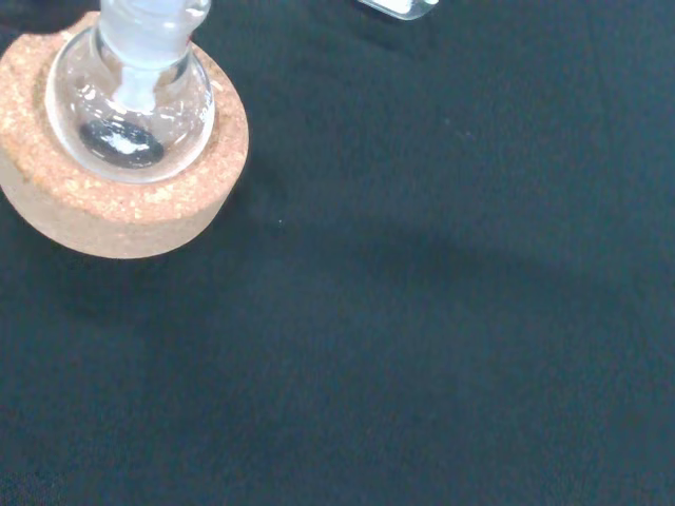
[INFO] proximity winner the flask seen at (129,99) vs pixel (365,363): the flask seen at (129,99)
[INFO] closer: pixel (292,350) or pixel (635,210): pixel (292,350)
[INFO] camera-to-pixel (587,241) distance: 326 mm
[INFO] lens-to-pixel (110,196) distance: 190 mm
